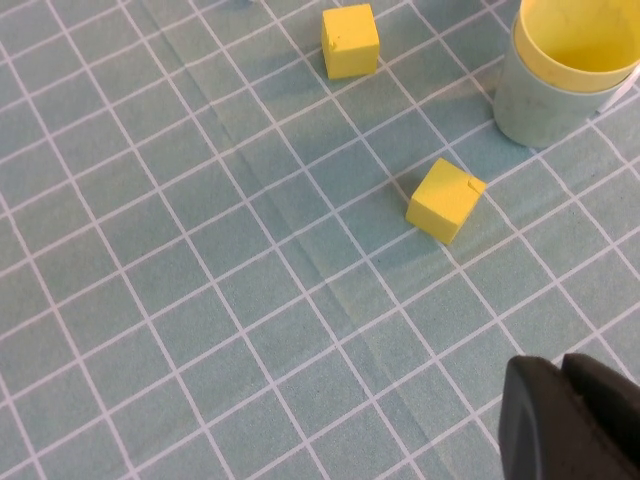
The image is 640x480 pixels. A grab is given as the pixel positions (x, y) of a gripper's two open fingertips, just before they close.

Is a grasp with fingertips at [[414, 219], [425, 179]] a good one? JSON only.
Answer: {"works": false, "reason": "too_narrow"}

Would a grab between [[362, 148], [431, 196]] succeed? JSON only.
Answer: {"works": false, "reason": "finger_hits_object"}

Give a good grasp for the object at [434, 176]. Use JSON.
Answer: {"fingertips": [[404, 186], [479, 231]]}

